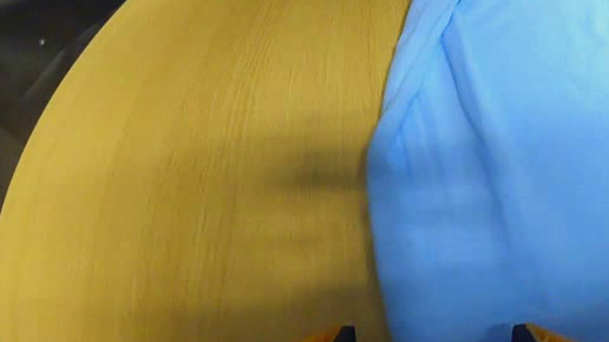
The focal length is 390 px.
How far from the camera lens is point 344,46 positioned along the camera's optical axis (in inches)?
10.49

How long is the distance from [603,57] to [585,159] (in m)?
0.101

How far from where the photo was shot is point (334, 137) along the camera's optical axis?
0.218 metres

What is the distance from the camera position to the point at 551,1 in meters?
0.224

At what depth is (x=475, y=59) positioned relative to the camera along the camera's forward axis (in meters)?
0.212

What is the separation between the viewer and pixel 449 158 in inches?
7.07

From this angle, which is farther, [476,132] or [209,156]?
[209,156]

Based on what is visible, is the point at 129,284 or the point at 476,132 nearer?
the point at 476,132

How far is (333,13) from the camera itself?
0.301 meters

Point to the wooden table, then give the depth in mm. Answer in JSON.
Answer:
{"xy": [187, 168], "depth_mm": 246}

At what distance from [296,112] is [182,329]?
0.533ft

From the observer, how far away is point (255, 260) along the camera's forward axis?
0.190 meters

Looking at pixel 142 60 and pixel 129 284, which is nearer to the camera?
pixel 129 284

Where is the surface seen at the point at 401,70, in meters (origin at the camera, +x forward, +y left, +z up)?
(0.223, -0.058, 0.072)

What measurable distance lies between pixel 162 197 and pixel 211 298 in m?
0.087

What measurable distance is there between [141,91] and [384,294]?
0.969 ft

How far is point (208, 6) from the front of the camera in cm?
39.6

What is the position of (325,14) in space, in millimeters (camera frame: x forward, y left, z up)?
(304, -10, 153)

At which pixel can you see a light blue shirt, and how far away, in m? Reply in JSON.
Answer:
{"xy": [588, 157], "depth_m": 0.149}
